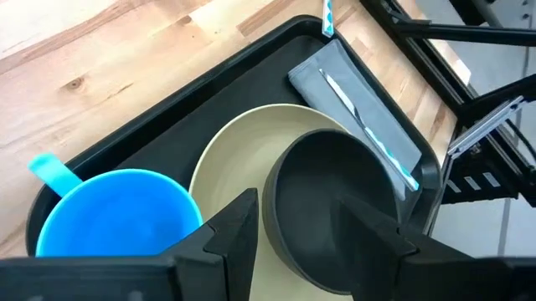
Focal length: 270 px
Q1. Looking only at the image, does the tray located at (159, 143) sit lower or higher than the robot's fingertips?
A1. higher

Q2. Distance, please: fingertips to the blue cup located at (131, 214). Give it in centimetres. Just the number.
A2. 16.8

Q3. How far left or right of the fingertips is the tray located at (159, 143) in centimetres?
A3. left 12.7

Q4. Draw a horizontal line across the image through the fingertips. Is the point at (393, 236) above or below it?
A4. below

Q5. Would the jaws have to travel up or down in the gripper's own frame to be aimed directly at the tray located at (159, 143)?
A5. down

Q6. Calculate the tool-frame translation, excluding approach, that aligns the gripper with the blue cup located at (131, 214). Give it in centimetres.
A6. left 12.4; down 6.6

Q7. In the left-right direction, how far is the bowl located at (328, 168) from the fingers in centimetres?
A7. right 6.1

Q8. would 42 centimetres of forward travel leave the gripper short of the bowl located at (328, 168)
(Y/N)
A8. N

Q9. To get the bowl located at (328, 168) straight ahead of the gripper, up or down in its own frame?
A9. down

